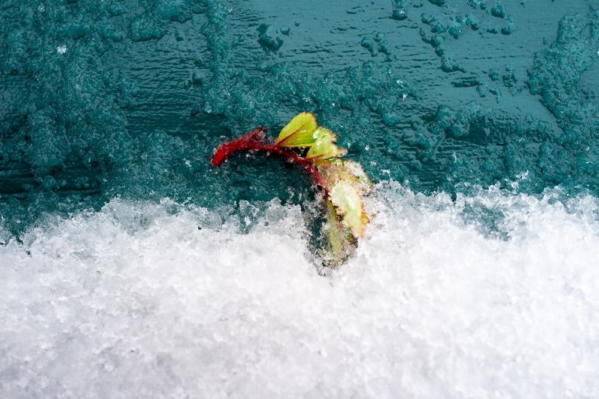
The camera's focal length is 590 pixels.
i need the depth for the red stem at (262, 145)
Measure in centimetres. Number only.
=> 15
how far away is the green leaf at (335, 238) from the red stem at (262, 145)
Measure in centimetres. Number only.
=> 3
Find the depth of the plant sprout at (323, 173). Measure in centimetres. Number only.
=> 15
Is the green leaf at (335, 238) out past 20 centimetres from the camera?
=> No
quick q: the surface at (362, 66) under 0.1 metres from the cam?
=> No
